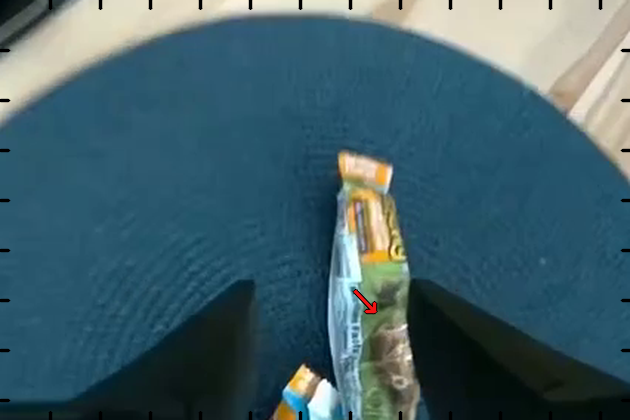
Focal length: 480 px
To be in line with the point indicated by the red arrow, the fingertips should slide 2.6 centimeters right.
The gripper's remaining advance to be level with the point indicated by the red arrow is 7.0 centimeters.
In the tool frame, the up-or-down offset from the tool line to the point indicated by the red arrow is 4.7 centimeters down.
